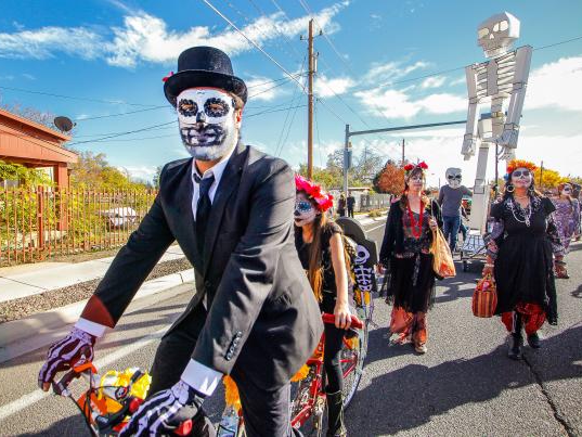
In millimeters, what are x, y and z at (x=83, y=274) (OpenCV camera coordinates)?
(-4064, 1108, 7033)

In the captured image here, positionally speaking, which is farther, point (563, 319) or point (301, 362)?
point (563, 319)

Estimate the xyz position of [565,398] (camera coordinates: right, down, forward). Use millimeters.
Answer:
(2269, 1489, 2880)

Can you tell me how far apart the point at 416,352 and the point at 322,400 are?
180cm

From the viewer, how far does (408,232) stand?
399 centimetres

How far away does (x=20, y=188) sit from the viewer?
874cm

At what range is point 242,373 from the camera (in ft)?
4.65

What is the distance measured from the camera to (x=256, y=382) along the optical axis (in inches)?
54.3

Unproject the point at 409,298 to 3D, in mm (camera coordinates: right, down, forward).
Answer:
(1348, 915, 4005)

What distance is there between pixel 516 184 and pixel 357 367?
113 inches

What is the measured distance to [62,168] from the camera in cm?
1482

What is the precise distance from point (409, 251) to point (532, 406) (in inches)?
69.0

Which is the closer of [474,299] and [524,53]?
[474,299]

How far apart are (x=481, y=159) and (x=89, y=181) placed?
3793cm

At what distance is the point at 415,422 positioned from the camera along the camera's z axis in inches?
102

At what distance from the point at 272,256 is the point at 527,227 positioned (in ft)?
12.3

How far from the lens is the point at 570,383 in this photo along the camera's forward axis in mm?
3119

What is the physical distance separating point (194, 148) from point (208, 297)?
0.62m

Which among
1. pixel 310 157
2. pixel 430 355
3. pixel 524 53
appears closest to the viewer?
pixel 430 355

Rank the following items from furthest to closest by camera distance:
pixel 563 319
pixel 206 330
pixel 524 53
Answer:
pixel 524 53, pixel 563 319, pixel 206 330

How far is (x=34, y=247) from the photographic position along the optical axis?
8.87m

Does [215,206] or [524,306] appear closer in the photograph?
[215,206]

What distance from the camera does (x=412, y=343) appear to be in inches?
158
